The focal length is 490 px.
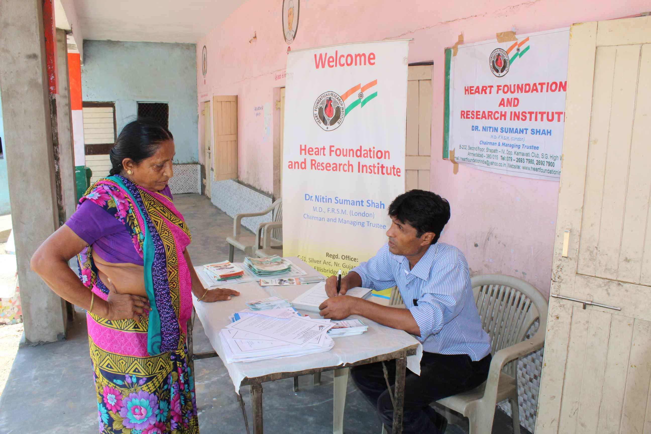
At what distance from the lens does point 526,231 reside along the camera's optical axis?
8.89ft

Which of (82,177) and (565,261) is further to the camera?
(82,177)

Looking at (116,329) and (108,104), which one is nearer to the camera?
(116,329)

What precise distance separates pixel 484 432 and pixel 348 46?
2.32 m

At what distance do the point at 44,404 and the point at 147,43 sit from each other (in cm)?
1004

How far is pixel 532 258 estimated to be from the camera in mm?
2689

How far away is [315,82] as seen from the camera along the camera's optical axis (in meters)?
3.33

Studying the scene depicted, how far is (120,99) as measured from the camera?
36.2ft

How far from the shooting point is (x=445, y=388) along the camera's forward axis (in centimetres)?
204

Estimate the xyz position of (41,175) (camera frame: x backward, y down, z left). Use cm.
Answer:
(-355, -30, 205)

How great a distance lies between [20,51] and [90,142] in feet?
27.8

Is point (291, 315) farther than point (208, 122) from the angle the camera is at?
No

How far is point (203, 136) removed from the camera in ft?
37.5

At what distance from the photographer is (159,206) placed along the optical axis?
177 cm

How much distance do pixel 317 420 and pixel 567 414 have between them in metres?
1.27

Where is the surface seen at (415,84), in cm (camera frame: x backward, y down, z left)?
(-341, -92, -62)

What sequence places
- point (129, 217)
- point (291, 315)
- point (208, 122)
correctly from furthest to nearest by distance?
1. point (208, 122)
2. point (291, 315)
3. point (129, 217)

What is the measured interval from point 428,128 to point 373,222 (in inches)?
30.5

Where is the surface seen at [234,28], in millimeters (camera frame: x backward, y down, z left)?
(-8180, -3128, 1509)

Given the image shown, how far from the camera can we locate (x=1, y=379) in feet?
10.5

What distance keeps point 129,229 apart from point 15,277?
13.1ft

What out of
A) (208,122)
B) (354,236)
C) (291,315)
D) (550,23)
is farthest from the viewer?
(208,122)

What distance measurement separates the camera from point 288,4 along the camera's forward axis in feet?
18.8
